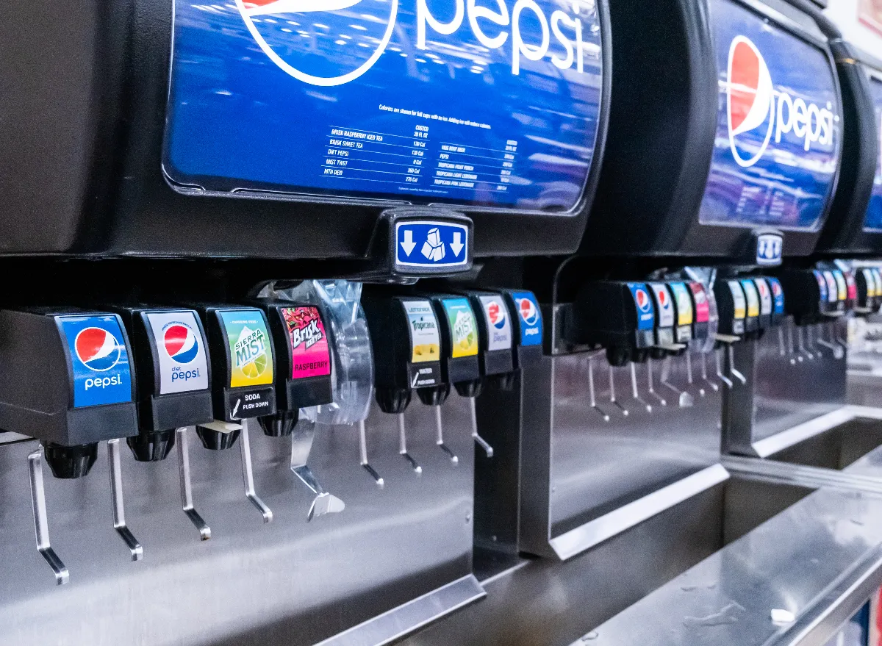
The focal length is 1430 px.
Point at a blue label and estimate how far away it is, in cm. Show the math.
Location: (97, 359)
Endpoints: (84, 316), (109, 403)
Size in the image = sqrt((109 - 84)^2 + (403 - 316)^2) = 91 px
True size ≈ 6.6 cm
Depth = focal length * true size / size in the image = 1430 * 6.6 / 91 = 103.7 cm
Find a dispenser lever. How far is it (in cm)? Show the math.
Location: (41, 517)
Endpoints: (31, 453), (57, 583)
Size in the image = sqrt((57 - 31)^2 + (583 - 453)^2) = 133 px
True size ≈ 10.8 cm
Depth = focal length * true size / size in the image = 1430 * 10.8 / 133 = 116.1 cm
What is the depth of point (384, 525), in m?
1.559
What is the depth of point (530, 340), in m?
1.431
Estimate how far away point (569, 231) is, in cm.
143.1
